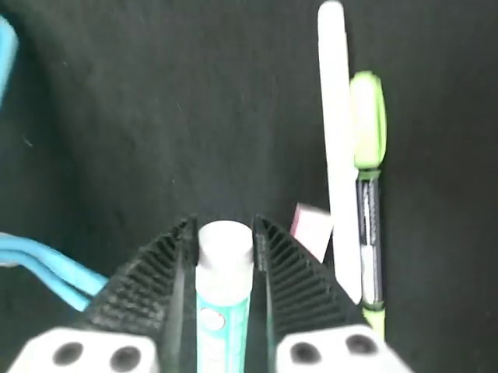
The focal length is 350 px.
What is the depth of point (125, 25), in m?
0.17
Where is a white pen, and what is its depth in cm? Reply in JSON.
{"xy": [336, 140], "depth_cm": 16.4}
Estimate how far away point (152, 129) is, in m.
0.18
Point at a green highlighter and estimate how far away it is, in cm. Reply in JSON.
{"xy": [368, 178], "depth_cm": 16.2}
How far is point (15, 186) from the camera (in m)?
0.18
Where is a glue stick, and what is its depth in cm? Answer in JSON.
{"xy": [225, 272], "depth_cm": 12.5}
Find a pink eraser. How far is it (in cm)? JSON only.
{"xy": [312, 231], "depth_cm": 16.8}
